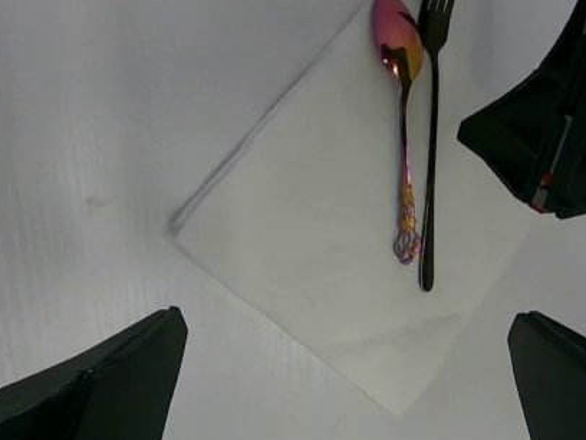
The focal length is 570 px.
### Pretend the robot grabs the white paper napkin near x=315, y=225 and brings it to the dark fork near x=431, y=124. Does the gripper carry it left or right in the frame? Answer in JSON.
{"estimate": "right"}

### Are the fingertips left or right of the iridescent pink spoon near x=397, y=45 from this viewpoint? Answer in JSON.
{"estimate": "left"}

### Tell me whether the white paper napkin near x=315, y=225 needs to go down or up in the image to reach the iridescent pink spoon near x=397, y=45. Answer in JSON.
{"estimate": "up"}

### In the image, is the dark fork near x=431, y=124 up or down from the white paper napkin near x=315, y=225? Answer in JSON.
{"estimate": "up"}

